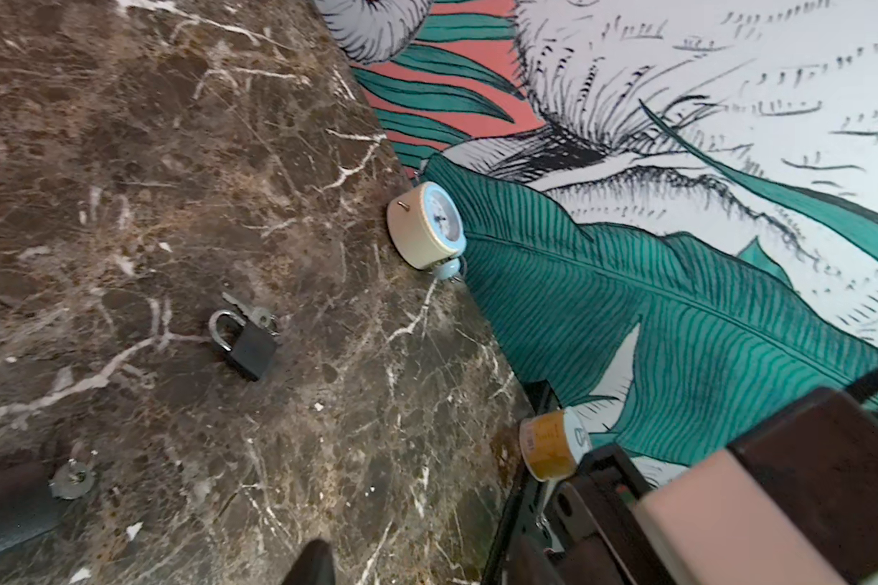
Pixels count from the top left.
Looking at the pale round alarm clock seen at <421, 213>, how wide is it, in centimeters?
8.4 centimeters
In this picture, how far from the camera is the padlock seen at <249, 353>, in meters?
0.338 meters
